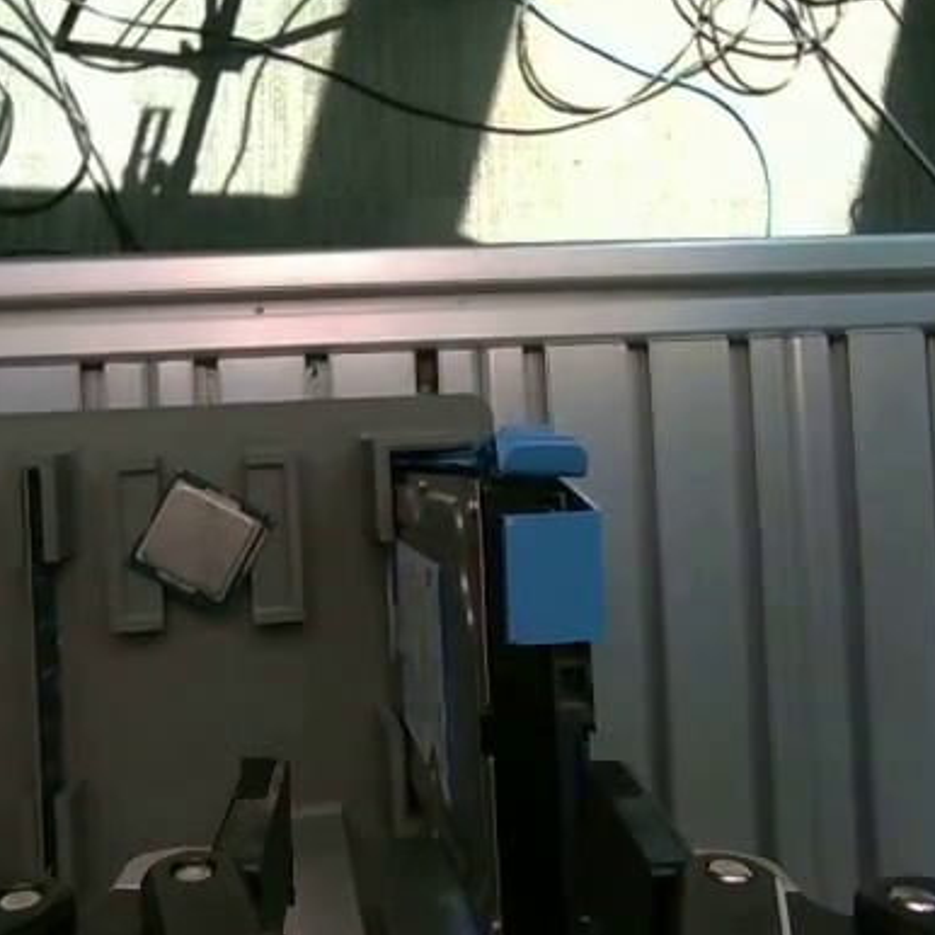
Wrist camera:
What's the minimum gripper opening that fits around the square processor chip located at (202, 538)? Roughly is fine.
Something like 4 centimetres.

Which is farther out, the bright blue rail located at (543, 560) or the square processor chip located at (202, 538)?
That would be the square processor chip.

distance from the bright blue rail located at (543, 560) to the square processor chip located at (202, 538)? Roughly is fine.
About 16 centimetres apart.

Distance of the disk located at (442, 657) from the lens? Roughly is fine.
Maybe 24 centimetres.

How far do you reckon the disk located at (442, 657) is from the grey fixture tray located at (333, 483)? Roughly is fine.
I'd say 11 centimetres.

